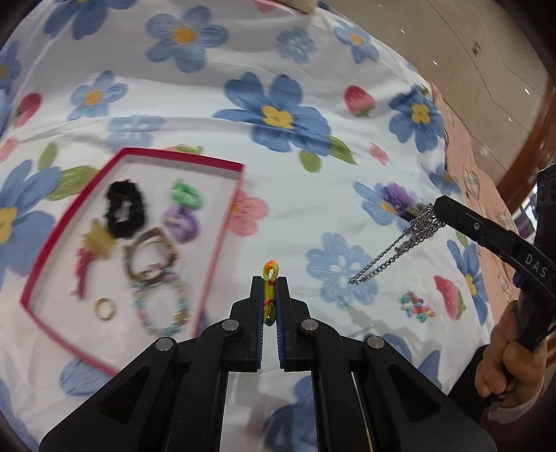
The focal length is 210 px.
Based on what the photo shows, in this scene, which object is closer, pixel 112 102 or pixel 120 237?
pixel 120 237

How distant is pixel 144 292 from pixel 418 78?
3.276 feet

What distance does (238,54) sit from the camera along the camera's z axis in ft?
1.211

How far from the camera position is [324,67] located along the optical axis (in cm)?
44.8

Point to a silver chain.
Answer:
[400, 249]

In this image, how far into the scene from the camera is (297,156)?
386 millimetres

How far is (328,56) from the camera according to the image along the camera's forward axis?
1.403 ft

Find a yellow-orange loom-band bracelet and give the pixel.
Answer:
(270, 290)

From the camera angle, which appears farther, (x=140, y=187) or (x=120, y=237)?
(x=140, y=187)

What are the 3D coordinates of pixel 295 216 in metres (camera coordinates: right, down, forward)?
(0.038, -0.017, 0.297)

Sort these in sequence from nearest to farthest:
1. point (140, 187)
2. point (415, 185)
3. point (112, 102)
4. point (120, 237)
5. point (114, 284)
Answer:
1. point (114, 284)
2. point (120, 237)
3. point (140, 187)
4. point (112, 102)
5. point (415, 185)

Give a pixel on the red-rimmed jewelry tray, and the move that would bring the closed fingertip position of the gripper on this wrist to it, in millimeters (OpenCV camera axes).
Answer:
(222, 223), offset (-55, -42, 128)

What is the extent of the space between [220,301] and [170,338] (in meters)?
0.134

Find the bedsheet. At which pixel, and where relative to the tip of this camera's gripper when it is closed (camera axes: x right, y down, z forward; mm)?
[295,209], offset (40, -63, 175)

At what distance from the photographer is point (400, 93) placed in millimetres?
506

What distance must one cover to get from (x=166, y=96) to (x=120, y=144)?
15.2 cm

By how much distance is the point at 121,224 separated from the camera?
211 mm

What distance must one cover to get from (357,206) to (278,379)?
29.7 centimetres

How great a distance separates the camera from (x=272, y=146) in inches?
15.18

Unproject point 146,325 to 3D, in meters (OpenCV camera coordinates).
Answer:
(-0.113, 0.090, 0.162)

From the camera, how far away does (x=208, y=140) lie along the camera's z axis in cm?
34.6
